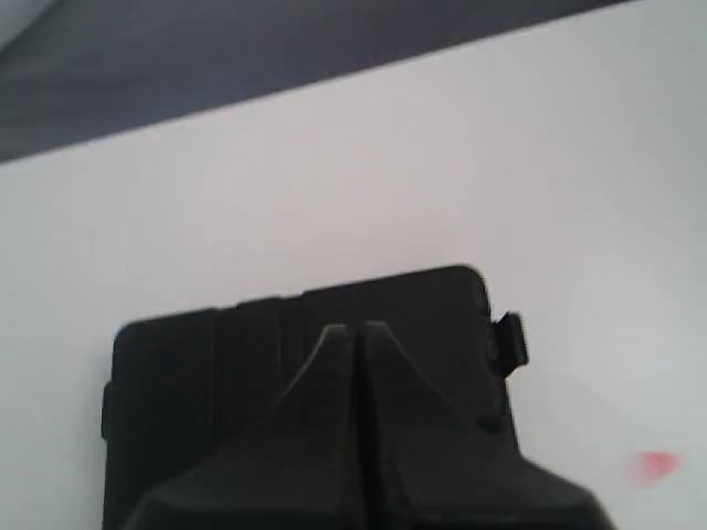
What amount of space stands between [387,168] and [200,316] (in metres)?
0.164

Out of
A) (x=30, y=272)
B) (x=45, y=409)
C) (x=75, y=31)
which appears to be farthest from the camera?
(x=75, y=31)

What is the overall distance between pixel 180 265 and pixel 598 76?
1.061 ft

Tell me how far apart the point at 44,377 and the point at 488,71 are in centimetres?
38.5

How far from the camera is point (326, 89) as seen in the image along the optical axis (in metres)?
0.425

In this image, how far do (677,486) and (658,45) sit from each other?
0.929 feet

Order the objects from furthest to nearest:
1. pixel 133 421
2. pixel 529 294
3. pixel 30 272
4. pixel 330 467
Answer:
pixel 30 272 → pixel 529 294 → pixel 133 421 → pixel 330 467

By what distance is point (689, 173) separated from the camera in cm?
34.5

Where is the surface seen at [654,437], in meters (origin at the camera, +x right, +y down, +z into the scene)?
(0.163, 0.107, 0.296)

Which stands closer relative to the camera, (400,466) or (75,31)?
(400,466)

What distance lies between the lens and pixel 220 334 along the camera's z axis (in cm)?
31.2

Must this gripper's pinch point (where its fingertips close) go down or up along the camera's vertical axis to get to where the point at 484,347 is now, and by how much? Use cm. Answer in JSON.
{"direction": "down", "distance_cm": 2.3}

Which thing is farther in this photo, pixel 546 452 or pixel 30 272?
pixel 30 272

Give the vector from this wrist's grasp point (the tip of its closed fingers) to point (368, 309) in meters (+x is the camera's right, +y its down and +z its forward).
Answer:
(0.008, 0.007, 0.181)

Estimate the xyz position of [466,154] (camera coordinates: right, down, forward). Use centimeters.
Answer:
(8.0, -6.0, 38.0)

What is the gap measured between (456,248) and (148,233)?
227 millimetres

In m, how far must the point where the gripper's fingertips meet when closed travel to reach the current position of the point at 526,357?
0.187

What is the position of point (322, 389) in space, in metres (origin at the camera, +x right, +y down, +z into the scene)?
(-0.005, 0.024, 0.087)

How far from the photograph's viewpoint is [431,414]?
7.9 centimetres

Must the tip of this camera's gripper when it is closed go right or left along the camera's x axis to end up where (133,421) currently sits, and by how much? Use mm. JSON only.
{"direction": "left", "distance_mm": 122}

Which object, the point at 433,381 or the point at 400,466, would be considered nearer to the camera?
the point at 400,466

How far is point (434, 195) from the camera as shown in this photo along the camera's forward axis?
373 millimetres

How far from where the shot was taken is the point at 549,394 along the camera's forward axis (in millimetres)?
314

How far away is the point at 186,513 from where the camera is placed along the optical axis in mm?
51

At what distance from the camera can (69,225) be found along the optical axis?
1.395 feet

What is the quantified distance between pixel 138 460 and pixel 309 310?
12.1 cm

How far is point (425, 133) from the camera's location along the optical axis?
392 millimetres
